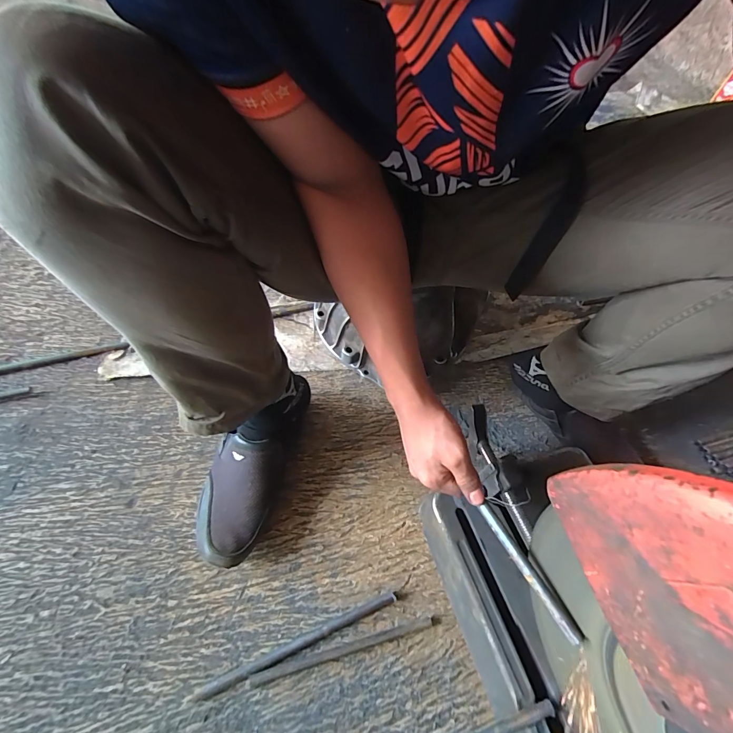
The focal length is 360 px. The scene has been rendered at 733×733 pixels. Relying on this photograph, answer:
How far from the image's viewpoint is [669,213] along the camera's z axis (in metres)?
0.312

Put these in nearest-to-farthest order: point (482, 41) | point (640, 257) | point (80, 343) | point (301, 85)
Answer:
point (482, 41) < point (301, 85) < point (640, 257) < point (80, 343)

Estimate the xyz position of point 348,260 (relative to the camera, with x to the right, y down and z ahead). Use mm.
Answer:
(-15, -91, 308)

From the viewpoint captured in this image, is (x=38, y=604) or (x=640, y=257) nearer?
(x=640, y=257)

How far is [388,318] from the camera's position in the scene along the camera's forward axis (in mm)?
330

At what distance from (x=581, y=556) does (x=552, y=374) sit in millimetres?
348

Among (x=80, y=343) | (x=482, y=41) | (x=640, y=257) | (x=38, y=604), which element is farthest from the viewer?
(x=80, y=343)

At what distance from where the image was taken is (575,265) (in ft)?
1.261

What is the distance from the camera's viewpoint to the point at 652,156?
325mm

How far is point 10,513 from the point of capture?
1.582 ft

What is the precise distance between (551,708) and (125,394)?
2.299ft

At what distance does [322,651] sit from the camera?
0.429 metres

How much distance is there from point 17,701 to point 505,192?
76.3 centimetres

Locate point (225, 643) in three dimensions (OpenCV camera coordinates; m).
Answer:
(-0.170, 0.334, 0.428)

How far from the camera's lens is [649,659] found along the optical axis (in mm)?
205

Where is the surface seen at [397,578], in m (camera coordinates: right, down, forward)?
(0.042, 0.287, 0.481)

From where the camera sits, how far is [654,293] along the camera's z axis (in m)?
0.372

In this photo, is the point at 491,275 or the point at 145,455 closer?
the point at 491,275

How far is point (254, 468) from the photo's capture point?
477 millimetres

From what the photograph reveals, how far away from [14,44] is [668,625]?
0.436 m

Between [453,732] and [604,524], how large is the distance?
1.198 ft

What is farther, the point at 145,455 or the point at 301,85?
the point at 145,455

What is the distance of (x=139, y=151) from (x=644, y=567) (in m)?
0.358
